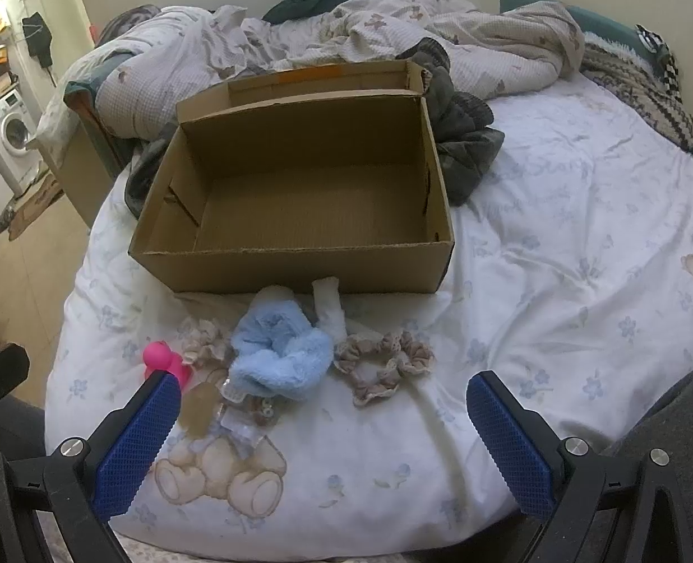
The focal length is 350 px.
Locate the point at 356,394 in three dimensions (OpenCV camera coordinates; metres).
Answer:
(0.009, 0.091, 0.268)

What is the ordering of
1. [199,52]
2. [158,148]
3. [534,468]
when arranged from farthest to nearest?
[199,52] > [158,148] > [534,468]

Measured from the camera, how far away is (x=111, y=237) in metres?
0.435

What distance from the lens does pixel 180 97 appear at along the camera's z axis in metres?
0.532

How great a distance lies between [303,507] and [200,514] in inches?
3.35

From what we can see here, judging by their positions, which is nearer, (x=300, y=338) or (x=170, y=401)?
(x=170, y=401)

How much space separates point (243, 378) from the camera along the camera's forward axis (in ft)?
0.746

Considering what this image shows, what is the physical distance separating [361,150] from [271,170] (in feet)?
0.398

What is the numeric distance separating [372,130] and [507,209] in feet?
0.614

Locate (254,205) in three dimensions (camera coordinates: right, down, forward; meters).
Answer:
(-0.113, -0.093, 0.406)

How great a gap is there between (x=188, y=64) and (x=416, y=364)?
0.758m

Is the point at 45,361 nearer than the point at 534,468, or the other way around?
the point at 534,468

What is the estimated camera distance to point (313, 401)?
268 mm

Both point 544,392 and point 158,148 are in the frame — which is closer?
point 544,392

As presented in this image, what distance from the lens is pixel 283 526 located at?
210 millimetres

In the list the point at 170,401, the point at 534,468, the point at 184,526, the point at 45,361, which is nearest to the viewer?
the point at 534,468

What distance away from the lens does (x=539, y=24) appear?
1.967ft

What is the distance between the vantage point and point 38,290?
3.459 feet

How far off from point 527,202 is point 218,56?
30.01 inches

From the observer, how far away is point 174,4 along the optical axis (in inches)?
44.19

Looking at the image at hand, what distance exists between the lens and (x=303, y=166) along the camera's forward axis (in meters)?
0.420

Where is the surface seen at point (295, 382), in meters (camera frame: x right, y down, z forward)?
(-0.034, 0.069, 0.226)

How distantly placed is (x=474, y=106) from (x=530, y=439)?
0.444 meters
